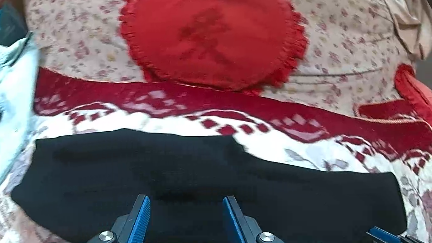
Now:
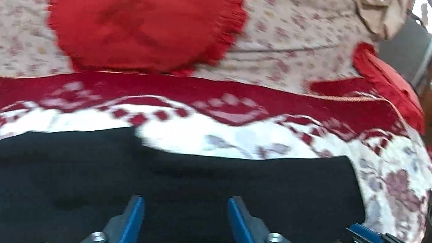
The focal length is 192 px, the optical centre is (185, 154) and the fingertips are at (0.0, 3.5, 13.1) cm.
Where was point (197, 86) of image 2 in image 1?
[271, 106]
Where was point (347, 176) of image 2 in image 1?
[392, 190]
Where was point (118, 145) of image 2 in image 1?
[219, 149]
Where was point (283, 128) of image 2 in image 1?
[342, 147]
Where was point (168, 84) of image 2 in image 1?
[247, 102]
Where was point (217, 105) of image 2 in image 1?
[289, 123]
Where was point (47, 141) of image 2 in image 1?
[146, 140]
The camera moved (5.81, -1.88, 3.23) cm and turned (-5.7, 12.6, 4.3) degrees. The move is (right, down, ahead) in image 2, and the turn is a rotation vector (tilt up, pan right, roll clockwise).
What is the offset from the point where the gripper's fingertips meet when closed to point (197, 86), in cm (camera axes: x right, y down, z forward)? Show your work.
Same point in image 1: (271, 106)
Lens distortion: too large to triangulate
Depth by eye: about 31.9 cm
Right of the camera: about 2.1 cm
Down from the camera: about -11.9 cm
From the fingertips = (right, down, depth) - fingertips = (2.1, -11.9, 31.9) - (0.0, 3.5, 13.1) = (2.1, -15.4, 18.8) cm
Would closing now pinch that exact spot? no
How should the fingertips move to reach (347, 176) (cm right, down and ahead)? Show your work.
Same point in image 1: (392, 190)
Lens distortion: too large to triangulate
Depth by eye: about 20.6 cm
Right of the camera: about 23.8 cm
Down from the camera: about 3.1 cm
From the fingertips = (right, down, depth) - fingertips = (23.8, 3.1, 20.6) - (0.0, 3.5, 13.1) = (23.8, -0.4, 7.5) cm
Would closing now pinch that exact spot? no
